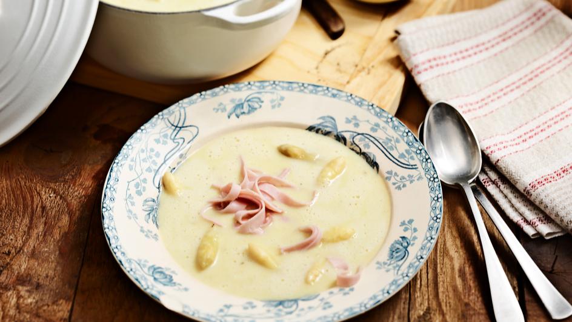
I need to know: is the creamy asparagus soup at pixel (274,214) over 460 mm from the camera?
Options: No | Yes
Yes

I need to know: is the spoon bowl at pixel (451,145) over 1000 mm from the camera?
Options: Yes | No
No

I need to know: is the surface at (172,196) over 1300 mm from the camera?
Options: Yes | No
No

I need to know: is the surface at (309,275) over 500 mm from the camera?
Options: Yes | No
Yes

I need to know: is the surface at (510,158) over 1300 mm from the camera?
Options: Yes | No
No

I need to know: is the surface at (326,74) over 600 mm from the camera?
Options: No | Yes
Yes

